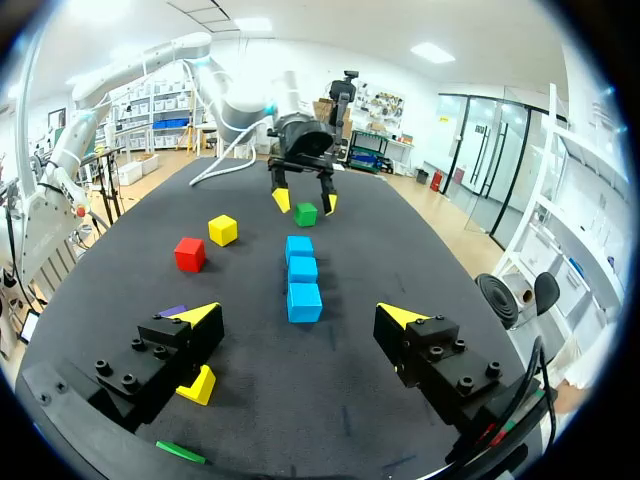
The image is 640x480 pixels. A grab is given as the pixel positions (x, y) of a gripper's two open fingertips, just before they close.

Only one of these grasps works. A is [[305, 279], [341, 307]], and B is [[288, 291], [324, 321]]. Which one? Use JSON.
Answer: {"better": "B", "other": "misses"}

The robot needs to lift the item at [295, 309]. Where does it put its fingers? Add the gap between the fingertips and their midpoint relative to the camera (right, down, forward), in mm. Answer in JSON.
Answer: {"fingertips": [[277, 307], [325, 308]], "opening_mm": 51, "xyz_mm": [-5, 79, 212]}

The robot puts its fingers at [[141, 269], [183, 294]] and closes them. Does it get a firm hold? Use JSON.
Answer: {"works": false, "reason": "misses"}

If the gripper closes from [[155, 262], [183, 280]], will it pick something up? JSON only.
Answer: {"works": false, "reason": "misses"}

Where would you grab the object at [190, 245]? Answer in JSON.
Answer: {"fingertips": [[173, 270], [205, 248]]}

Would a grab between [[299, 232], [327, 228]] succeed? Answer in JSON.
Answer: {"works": false, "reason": "misses"}

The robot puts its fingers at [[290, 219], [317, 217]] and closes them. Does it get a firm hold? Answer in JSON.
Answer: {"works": true}

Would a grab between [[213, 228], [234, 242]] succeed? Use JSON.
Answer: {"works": true}

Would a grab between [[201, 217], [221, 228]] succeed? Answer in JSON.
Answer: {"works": false, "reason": "finger_hits_object"}

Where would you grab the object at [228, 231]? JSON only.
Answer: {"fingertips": [[201, 228], [248, 241]]}

